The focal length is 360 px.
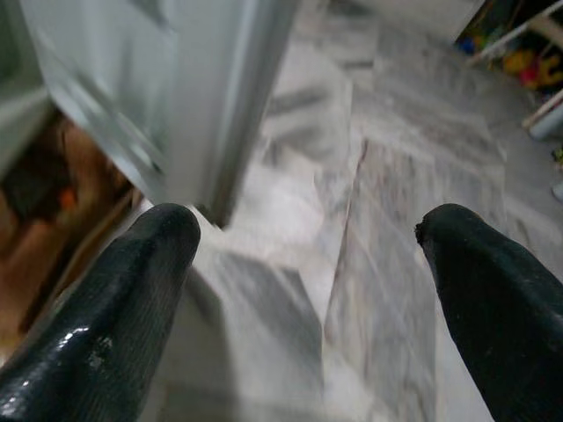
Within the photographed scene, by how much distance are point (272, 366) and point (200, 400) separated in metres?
0.167

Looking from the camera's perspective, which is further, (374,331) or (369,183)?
(369,183)

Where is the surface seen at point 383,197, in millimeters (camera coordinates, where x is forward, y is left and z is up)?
(1210, -349, 33)

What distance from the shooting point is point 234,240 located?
3.061 feet

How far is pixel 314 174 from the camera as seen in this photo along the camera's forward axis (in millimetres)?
1167

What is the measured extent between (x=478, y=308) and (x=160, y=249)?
67mm

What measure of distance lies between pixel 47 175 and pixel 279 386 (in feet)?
2.408

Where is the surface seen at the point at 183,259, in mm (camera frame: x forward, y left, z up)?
(93, 25, -14)

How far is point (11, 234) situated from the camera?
2.262 feet

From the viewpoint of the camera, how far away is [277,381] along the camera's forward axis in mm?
781

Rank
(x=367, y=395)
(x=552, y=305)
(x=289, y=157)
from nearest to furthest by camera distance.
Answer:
(x=552, y=305) → (x=367, y=395) → (x=289, y=157)

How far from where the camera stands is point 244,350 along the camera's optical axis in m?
0.795

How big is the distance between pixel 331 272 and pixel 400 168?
0.572 m

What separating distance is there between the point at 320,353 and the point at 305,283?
0.176 meters

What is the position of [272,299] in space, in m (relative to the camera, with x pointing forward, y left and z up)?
(0.880, 0.021, -0.229)

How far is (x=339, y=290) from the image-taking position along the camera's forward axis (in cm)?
95.3

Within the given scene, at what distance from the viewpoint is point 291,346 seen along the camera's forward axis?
2.726ft

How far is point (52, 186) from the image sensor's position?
0.855 m

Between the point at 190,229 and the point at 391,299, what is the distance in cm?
98.2

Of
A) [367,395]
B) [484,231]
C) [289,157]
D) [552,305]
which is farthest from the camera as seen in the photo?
[289,157]

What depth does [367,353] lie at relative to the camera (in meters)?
0.880

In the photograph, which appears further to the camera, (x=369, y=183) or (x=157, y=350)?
(x=369, y=183)

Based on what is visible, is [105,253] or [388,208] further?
[388,208]
